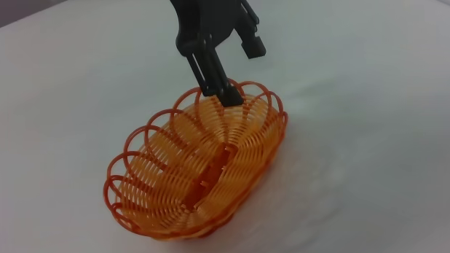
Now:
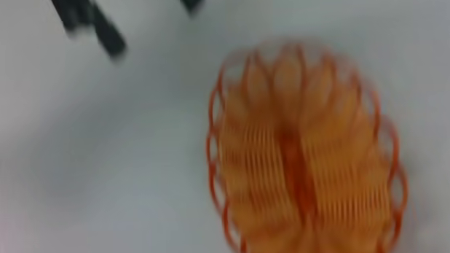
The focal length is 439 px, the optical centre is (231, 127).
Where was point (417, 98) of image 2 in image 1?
[324, 115]
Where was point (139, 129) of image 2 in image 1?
[90, 193]
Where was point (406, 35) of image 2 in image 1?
[306, 77]
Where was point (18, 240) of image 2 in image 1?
out of view
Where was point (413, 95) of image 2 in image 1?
[321, 114]
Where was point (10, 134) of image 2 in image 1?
out of view
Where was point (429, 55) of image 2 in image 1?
[327, 86]
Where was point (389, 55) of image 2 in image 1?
[295, 93]
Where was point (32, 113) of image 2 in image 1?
out of view
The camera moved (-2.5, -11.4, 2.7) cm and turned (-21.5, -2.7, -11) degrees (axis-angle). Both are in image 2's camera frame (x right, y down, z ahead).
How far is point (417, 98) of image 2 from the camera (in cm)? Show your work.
Match in image 1: (324, 115)
Lens distortion: small
Without the rotation = (324, 115) rotated by (21.5, 2.7, 11) degrees = (372, -37)
Parallax in y = -37 - 98 = -135 px
Pixels from centre = -37 - 127 = -164 px
Depth = (focal length × move down - pixels from centre × move ahead) / parallax = (439 × (-11.4) - (-164) × 2.7) / (-135) = (-5004.6 - (-442.8)) / (-135) = -4561.8 / (-135) = 33.8 cm
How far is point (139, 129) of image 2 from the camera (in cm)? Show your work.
Match in image 1: (90, 193)
Lens distortion: small
Without the rotation = (90, 193) rotated by (21.5, 2.7, 11) degrees = (115, 0)
Parallax in y = 0 - 129 = -129 px
Pixels from centre = 0 - 127 = -127 px
Depth = (focal length × move down - pixels from centre × move ahead) / parallax = (439 × (-11.4) - (-127) × 2.7) / (-129) = (-5004.6 - (-342.9)) / (-129) = -4661.7 / (-129) = 36.1 cm
